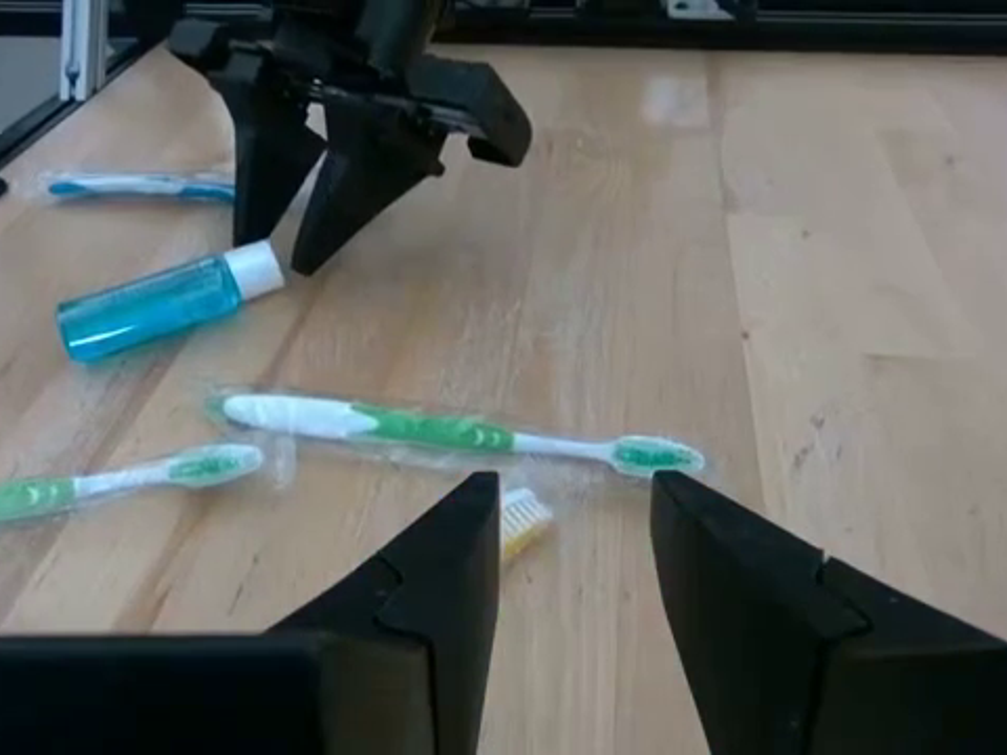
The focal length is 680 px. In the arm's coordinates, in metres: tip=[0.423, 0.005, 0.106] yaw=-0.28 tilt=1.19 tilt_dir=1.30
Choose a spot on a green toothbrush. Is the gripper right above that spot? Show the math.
Green toothbrush: at (466, 439)
Spot straight below the gripper: (561, 737)
Gap right in the image ≈ -0.028 m
Gap up in the image ≈ 0.096 m
Image right, in the arm's axes = (cos(yaw), sin(yaw)) = (cos(-0.28), sin(-0.28)) = (0.961, -0.276)
Image up, in the arm's axes = (-sin(yaw), cos(yaw)) = (0.276, 0.961)
Move = gap right × image right + gap up × image up = -0.028 × (0.961, -0.276) + 0.096 × (0.276, 0.961) = (0.000, 0.100) m
Target = tip + move = (0.423, 0.005) + (0.000, 0.100) = (0.423, 0.105) m
Length of the move = √(0.000² + 0.100²) = 0.100 m
Lined up (within 0.02 m)? 0.100 ≥ 0.02, so no
